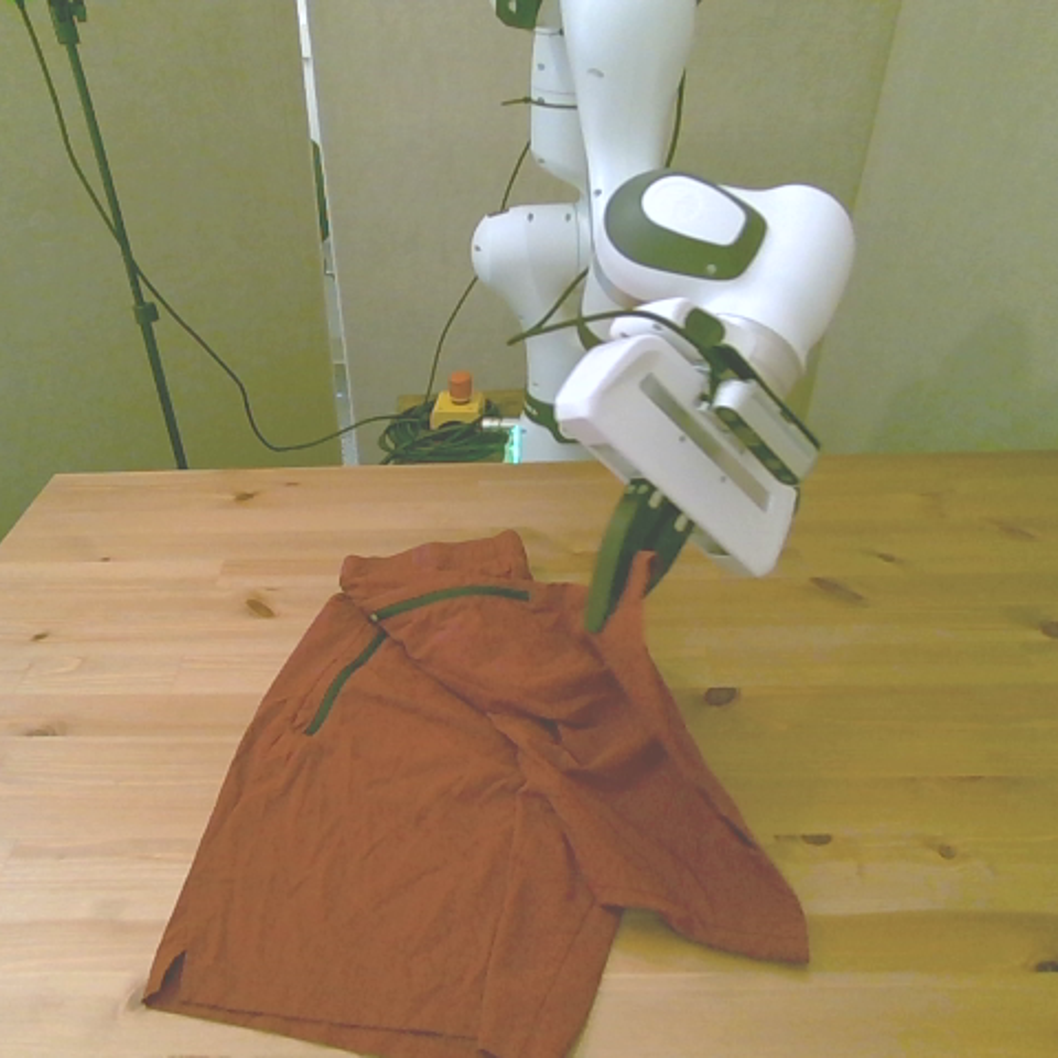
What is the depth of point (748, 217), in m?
0.588
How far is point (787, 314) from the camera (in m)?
0.583
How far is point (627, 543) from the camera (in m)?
0.563
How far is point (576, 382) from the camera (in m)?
0.561
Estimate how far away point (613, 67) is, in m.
0.688
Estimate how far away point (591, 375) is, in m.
0.550
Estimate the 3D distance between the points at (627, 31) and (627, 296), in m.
0.221
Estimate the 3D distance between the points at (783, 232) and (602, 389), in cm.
18.9
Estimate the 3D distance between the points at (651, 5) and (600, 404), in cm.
34.9
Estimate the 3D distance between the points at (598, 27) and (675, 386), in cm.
31.8
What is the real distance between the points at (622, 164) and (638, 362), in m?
0.283
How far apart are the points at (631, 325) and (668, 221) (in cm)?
8.1
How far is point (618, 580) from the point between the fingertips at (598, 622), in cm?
3.1
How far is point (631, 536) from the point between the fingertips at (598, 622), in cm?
6.0
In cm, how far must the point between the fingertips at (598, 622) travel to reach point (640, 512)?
7.7
